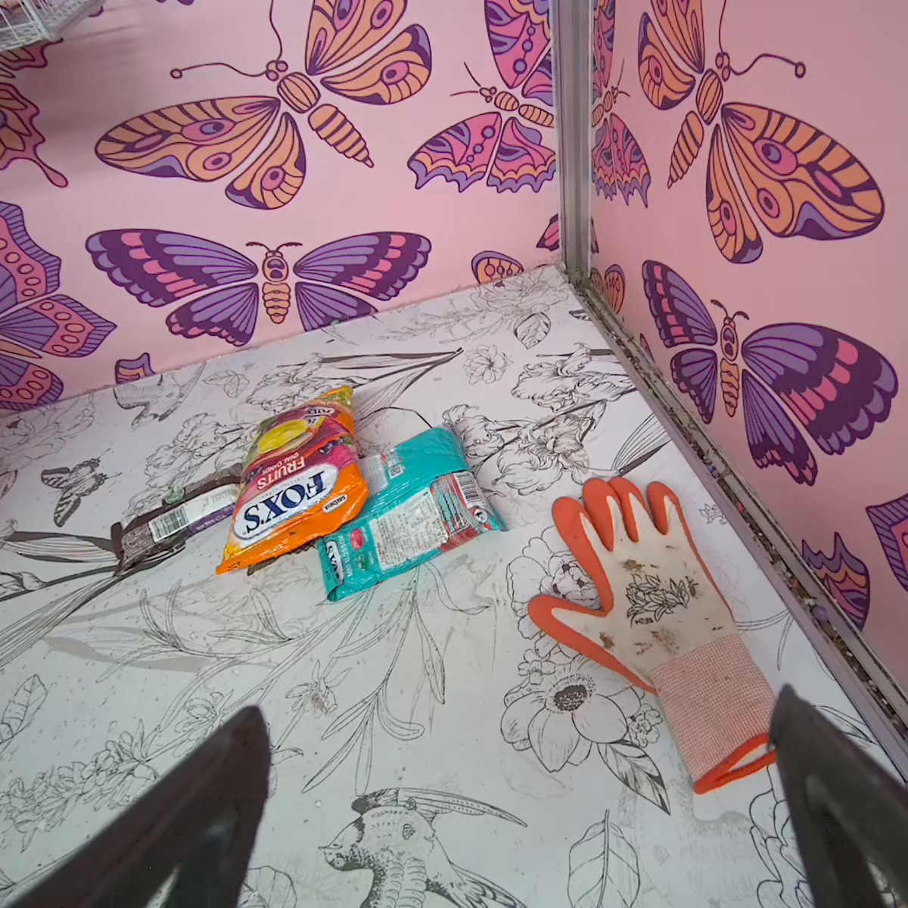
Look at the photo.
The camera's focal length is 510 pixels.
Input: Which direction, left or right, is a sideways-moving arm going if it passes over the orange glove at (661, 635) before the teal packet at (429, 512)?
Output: left
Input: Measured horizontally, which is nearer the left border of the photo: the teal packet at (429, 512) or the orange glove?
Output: the teal packet
